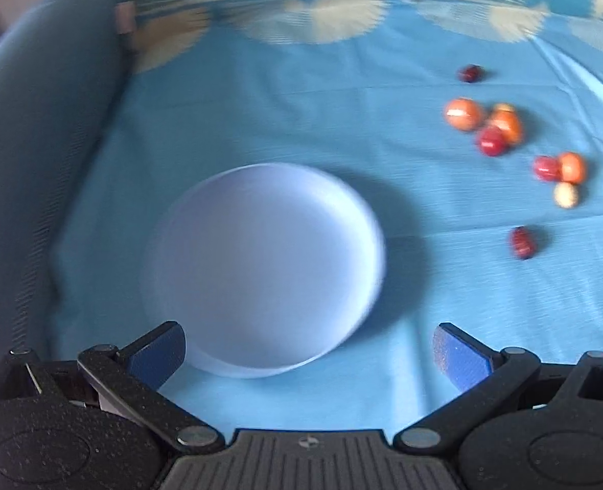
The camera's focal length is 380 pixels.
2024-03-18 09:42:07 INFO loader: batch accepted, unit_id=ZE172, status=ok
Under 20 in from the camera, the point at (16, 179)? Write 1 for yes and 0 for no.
1
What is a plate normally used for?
A plate is normally used for holding or serving food.
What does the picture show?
A black gripper is over a blue cloth with a pale round dish and several small red, orange and tan items on it.
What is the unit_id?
The unit_id is ZE172.
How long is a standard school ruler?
A standard school ruler is about 30 centimetres long.
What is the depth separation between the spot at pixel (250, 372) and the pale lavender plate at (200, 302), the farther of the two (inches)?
1.9 in.
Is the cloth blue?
Yes, the cloth is blue.
